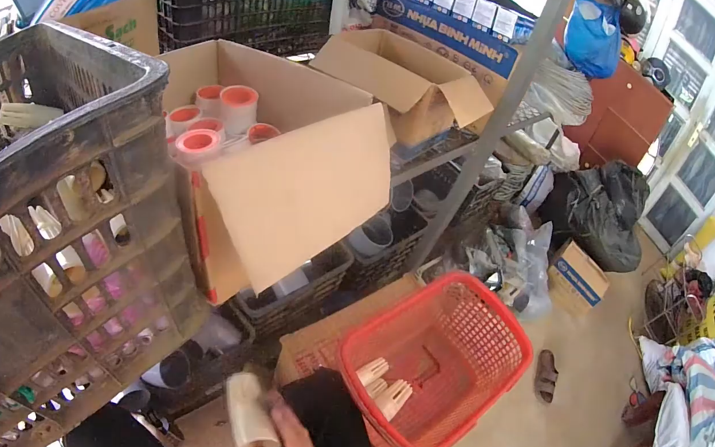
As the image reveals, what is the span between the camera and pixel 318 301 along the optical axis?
1058mm

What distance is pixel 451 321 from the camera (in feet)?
3.18

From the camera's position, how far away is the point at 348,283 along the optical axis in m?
1.13

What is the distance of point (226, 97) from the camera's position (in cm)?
45.5

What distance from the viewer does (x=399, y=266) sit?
4.426 feet

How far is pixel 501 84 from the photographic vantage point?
0.72 meters

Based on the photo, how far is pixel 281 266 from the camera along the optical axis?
0.981ft

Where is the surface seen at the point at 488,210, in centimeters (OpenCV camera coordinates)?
(64.1, -6.9, 165.0)

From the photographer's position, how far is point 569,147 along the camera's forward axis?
5.786 ft

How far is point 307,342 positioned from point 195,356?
0.29 metres

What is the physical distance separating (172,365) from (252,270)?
56.8 cm

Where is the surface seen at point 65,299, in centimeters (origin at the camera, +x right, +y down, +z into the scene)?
(-19.0, 4.9, 17.1)

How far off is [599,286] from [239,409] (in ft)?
5.63

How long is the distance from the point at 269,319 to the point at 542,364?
119.6cm

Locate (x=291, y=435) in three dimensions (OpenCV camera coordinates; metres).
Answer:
(-0.088, 0.319, 0.460)

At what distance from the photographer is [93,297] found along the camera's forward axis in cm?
20.7

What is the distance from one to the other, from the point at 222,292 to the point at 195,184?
15.6 centimetres
